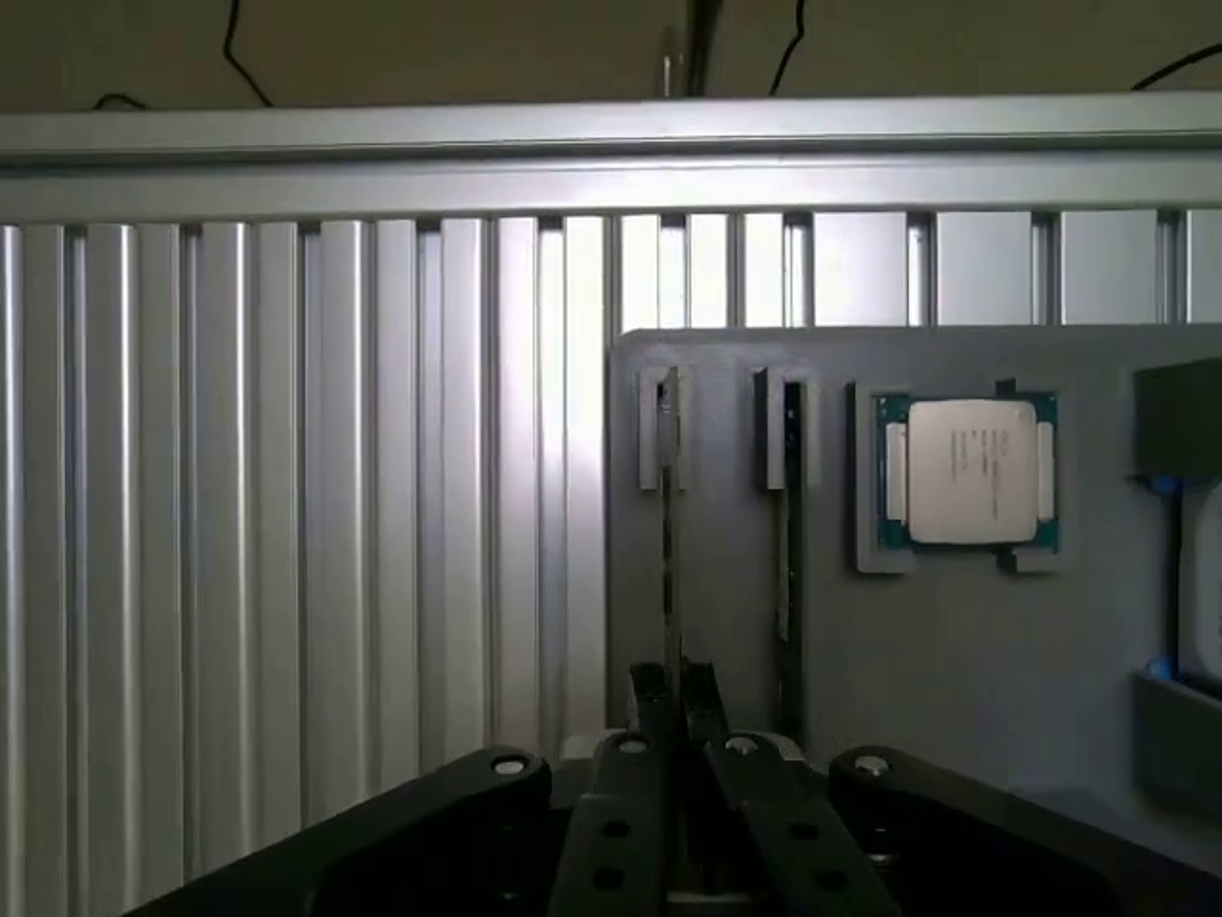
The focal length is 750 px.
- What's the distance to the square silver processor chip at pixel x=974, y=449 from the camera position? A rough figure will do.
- Roughly 22 centimetres from the viewpoint.
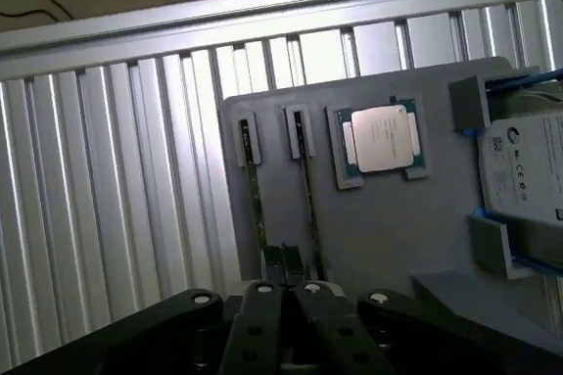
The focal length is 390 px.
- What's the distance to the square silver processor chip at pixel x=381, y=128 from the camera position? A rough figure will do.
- Roughly 26 centimetres from the viewpoint.
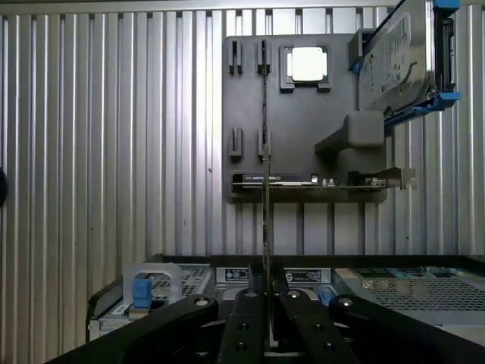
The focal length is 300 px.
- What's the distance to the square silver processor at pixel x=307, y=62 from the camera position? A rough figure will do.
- Roughly 37 centimetres from the viewpoint.
